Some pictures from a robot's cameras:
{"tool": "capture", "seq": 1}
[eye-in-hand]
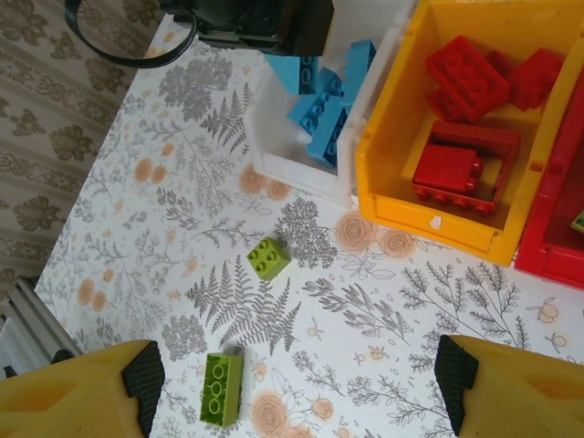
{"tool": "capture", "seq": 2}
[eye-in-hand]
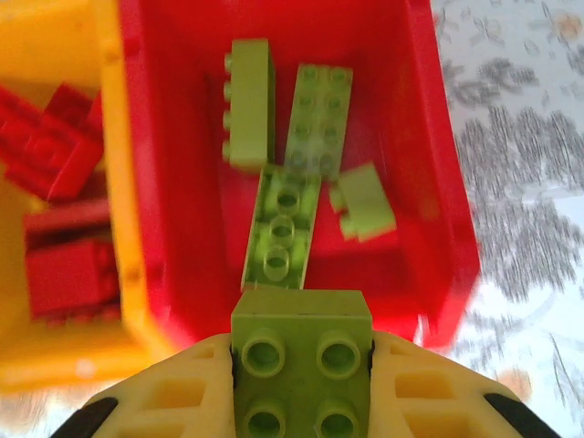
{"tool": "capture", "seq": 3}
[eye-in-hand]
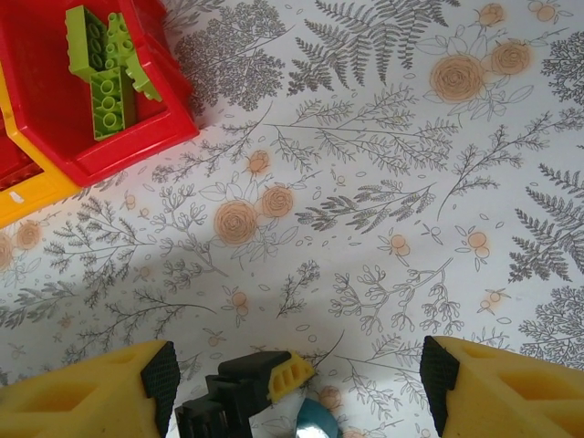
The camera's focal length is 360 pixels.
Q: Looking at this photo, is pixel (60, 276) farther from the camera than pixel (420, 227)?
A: Yes.
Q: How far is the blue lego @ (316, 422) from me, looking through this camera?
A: Approx. 25.9 centimetres.
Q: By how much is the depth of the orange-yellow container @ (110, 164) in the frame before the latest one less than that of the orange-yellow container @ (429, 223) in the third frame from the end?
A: 13.2 centimetres.
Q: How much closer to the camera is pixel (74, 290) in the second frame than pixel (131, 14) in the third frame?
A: 8.4 centimetres.
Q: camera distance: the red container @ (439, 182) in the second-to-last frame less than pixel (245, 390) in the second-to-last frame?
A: No.
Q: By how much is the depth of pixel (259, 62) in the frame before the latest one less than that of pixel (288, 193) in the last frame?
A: 12.1 centimetres.
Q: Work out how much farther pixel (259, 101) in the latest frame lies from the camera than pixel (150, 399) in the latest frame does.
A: Approx. 23.9 centimetres.
